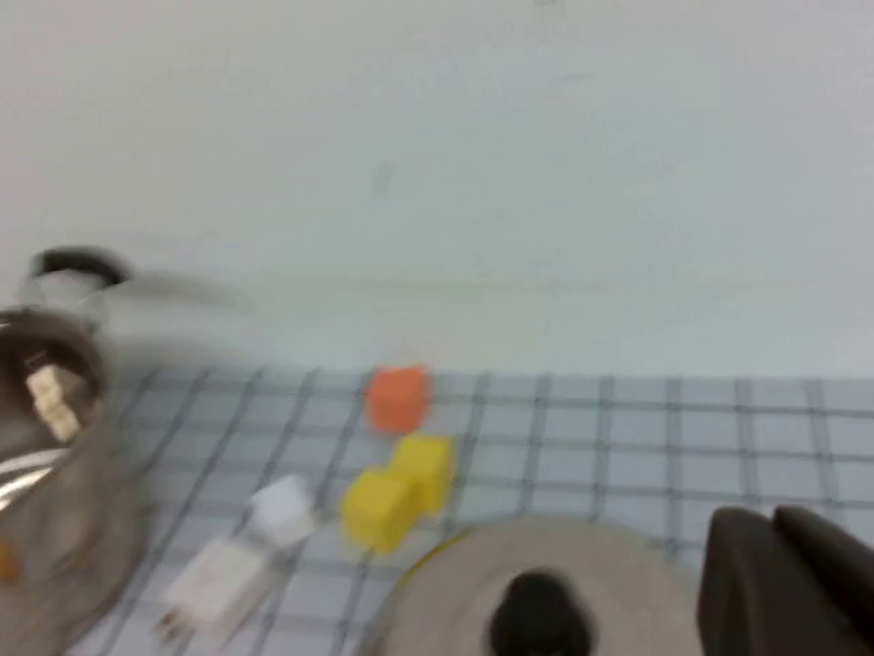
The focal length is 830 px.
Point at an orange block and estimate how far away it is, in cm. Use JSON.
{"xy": [398, 397], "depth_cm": 62.1}
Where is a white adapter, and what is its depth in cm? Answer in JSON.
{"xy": [220, 581], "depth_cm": 51.6}
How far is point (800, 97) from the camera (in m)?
0.493
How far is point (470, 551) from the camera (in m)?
0.495
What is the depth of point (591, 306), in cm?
62.0
